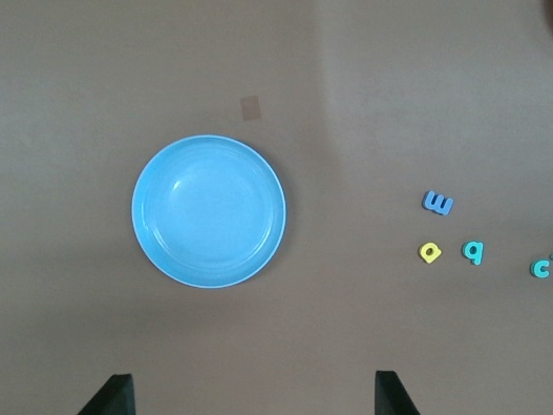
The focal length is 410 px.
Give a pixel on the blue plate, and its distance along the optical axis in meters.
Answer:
(208, 209), 0.546 meters

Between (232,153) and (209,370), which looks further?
(209,370)

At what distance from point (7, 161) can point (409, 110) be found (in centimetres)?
53.7

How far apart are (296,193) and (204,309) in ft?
0.67

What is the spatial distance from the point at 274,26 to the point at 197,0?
4.03 inches

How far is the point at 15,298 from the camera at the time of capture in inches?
22.02

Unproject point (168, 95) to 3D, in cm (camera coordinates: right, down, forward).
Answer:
(-14.1, -14.6, 53.8)

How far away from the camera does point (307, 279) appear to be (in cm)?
56.1

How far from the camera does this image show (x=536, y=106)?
544mm

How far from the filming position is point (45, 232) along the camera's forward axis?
0.55 m

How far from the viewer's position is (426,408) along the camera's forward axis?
0.58 meters

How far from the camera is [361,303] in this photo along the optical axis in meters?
0.56

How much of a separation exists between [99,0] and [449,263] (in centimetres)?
57.8

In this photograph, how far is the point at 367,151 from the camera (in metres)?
0.55

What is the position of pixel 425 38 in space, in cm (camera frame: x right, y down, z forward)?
(19.5, -22.0, 53.5)

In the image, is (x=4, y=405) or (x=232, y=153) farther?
(x=4, y=405)

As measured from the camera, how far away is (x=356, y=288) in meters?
0.56
